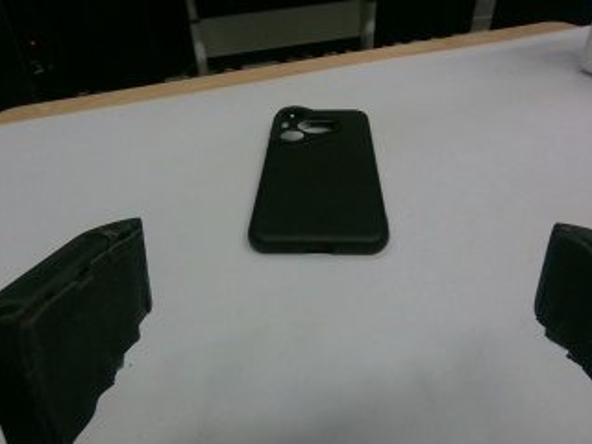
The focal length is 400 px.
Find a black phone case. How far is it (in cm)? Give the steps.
Pixel: (320, 215)
Endpoints: (261, 180), (378, 180)
Size in the image = 378 − 261 = 117 px
Actual size ≈ 7.4 cm
Distance = focal length × actual size / size in the image = 400 × 7.4 / 117 = 25.3 cm
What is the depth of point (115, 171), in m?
0.290
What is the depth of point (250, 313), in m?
0.191
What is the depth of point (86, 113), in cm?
36.6
